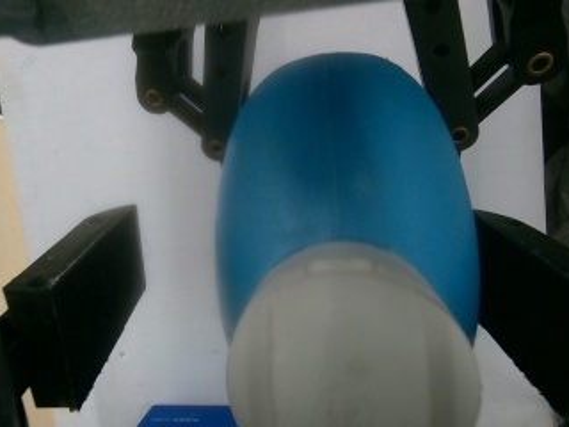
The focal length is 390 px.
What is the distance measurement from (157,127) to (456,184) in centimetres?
34.5

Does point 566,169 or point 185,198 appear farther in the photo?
point 566,169

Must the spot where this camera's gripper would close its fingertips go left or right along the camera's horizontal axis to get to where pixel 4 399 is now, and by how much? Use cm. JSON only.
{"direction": "left", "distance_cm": 4.4}

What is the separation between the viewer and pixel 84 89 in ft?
1.197

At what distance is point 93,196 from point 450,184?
1.256 ft

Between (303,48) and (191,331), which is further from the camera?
(191,331)

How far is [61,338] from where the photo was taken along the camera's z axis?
7.6 cm

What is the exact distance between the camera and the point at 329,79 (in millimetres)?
64

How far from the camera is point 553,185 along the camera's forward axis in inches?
18.63

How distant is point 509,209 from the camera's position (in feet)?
1.149

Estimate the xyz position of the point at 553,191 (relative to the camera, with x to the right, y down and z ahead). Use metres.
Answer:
(0.313, -0.026, 0.470)

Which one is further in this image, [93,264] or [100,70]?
[100,70]

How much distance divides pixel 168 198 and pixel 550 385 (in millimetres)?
335

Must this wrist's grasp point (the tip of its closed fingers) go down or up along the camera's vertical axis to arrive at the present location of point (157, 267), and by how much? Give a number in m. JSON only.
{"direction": "down", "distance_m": 0.047}

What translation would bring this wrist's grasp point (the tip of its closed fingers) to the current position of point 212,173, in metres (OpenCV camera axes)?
(-0.071, -0.046, 0.251)

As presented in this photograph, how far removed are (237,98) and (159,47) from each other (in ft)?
0.064

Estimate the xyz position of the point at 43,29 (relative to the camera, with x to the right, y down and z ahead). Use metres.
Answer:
(-0.019, -0.015, 0.030)

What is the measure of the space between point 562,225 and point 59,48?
567 millimetres

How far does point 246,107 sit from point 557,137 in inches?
22.24

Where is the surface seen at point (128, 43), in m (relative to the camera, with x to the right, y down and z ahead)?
(-0.148, -0.162, 0.357)

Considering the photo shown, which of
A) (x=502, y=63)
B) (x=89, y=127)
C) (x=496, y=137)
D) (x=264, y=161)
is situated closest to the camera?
(x=264, y=161)

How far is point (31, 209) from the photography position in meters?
0.382

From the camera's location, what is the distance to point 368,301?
39 millimetres

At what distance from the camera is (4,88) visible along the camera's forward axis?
0.370 metres

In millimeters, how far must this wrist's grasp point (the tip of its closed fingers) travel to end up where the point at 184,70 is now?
54

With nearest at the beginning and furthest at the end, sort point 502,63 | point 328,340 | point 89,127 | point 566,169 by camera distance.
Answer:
1. point 328,340
2. point 502,63
3. point 89,127
4. point 566,169

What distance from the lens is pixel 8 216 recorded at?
40.9 cm
